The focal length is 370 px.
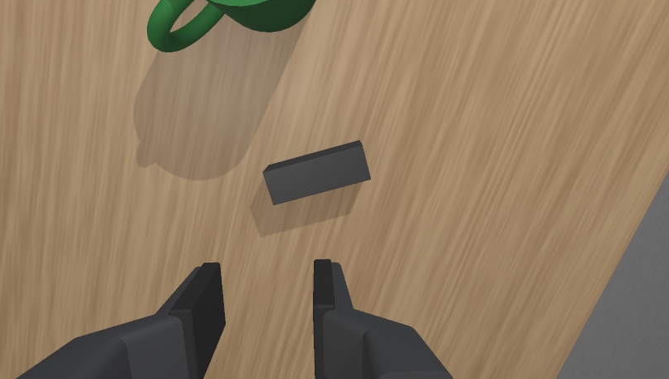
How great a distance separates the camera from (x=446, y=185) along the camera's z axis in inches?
10.18

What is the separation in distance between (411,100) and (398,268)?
0.122 m

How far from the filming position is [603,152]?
253 millimetres

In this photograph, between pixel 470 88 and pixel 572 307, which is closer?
pixel 470 88

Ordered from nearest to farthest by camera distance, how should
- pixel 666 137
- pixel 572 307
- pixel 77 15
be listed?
pixel 77 15 < pixel 666 137 < pixel 572 307

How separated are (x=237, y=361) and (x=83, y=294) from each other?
129 millimetres

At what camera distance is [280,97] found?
242 mm

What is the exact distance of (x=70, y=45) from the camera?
0.233 m

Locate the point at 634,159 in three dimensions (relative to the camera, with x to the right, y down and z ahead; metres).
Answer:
(0.206, -0.020, 0.255)

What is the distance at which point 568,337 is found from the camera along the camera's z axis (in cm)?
29.1

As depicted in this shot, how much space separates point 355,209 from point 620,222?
0.626ft

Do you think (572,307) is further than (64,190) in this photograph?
Yes

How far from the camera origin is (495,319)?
0.941 feet

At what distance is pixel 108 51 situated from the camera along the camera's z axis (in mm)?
234

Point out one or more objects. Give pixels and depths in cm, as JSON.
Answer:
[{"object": "block", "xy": [316, 172], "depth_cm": 23.1}]

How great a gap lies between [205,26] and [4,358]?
311mm

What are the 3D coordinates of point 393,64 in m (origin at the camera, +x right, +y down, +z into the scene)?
(0.038, -0.080, 0.237)

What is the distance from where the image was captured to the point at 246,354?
0.294 metres
